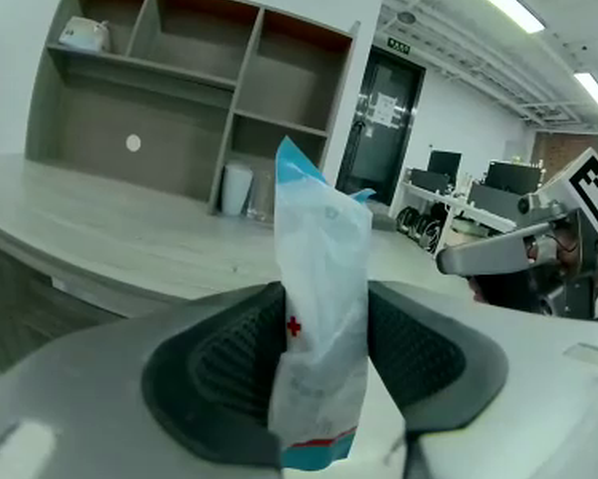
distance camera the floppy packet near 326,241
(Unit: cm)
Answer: About 9.6 cm.
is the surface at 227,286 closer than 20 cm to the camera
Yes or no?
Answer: No
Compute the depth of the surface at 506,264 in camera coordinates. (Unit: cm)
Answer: Looks like 17.3 cm.
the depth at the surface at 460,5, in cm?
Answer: 140.2 cm or so.
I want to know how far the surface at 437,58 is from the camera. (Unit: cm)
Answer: Close to 253.7 cm.
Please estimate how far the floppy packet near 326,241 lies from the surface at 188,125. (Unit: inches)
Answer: That's roughly 27.9 in.
